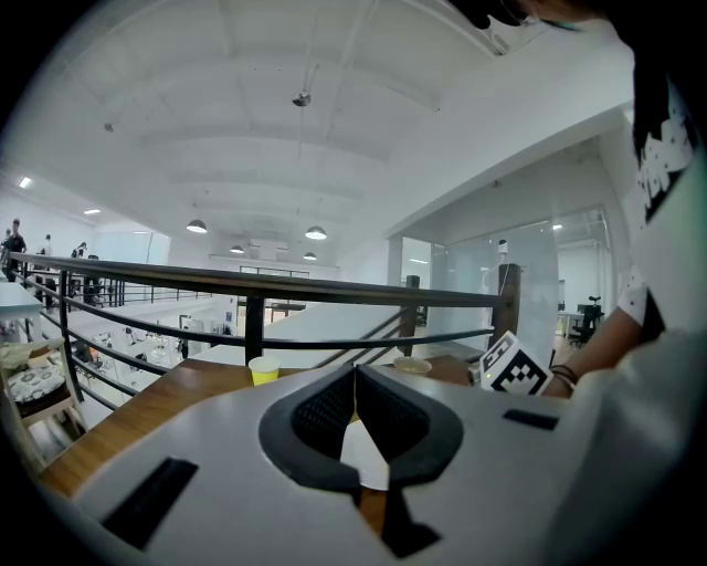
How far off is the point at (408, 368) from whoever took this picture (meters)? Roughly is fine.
0.5
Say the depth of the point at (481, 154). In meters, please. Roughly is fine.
1.1
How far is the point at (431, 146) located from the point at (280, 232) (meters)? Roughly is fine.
4.5
